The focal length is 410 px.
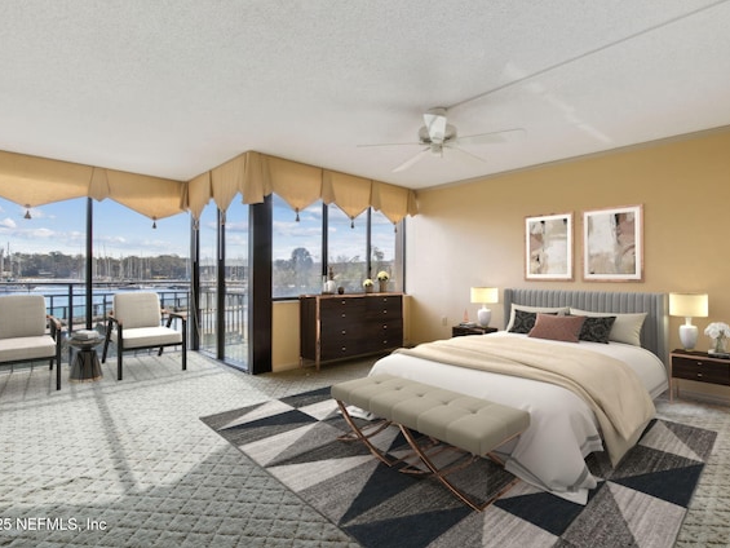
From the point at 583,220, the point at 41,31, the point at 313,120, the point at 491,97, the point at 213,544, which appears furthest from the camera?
the point at 583,220

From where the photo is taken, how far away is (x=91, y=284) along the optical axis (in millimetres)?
5568

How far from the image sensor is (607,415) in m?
2.63

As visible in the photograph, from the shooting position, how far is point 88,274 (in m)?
5.54

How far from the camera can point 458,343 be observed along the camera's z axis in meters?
3.88

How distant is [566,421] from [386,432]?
1361 millimetres

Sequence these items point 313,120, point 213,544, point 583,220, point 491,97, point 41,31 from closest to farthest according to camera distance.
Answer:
point 213,544, point 41,31, point 491,97, point 313,120, point 583,220

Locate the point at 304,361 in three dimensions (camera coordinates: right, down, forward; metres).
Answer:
(-0.81, 1.17, 5.47)

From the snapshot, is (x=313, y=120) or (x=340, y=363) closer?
(x=313, y=120)

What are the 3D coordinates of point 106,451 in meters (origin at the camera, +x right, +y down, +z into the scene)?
(-1.80, 1.24, 2.90)

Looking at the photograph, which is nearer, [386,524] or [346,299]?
[386,524]

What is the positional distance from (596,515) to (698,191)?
138 inches

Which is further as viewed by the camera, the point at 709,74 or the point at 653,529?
the point at 709,74

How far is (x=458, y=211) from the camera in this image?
6.14 metres

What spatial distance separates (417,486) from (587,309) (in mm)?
3278

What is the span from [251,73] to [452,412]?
2661 mm

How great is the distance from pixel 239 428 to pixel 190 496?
0.98m

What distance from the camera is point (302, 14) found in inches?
88.4

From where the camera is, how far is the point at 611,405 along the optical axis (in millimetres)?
2688

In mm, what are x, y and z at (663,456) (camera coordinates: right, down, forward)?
(2062, 1261, 2735)

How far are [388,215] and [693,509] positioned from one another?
4.96m

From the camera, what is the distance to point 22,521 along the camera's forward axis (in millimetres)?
2110

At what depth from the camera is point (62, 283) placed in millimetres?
5496
